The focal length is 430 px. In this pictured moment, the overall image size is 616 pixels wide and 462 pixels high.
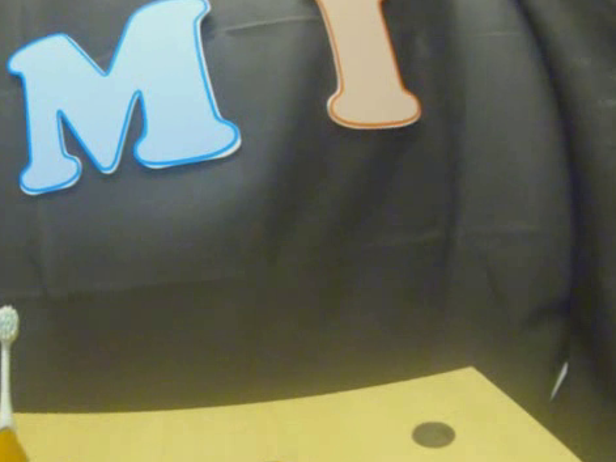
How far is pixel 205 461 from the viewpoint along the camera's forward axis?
37.3 centimetres

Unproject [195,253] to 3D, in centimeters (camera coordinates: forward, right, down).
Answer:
(56.5, -15.4, 3.4)

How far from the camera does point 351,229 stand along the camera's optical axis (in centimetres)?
60.4

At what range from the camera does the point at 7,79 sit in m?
0.515

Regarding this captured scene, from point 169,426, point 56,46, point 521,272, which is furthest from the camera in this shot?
point 521,272

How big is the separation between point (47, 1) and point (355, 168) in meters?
0.593

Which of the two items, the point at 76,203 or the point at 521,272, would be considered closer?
the point at 76,203

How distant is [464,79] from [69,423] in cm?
83.0

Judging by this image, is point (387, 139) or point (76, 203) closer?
point (76, 203)

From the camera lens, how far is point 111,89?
1.774ft

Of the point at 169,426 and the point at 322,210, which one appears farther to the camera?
the point at 322,210

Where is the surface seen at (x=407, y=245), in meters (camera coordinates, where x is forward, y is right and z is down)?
(0.622, 0.151, 0.020)

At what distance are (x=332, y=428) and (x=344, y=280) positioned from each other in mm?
241

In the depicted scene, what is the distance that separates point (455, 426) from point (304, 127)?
47.2 cm

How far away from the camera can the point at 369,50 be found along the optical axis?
1.923 feet

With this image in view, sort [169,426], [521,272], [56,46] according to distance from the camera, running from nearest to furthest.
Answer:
[169,426] → [56,46] → [521,272]

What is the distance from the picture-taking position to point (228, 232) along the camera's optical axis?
0.570 m

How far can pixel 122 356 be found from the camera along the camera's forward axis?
55.3 cm

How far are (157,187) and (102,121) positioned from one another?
0.145m

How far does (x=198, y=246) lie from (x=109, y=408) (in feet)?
1.082

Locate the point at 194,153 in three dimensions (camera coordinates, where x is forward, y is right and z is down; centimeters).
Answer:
(55.9, -15.1, -12.4)

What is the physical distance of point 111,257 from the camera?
547 millimetres

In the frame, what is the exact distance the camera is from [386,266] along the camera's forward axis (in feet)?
2.028
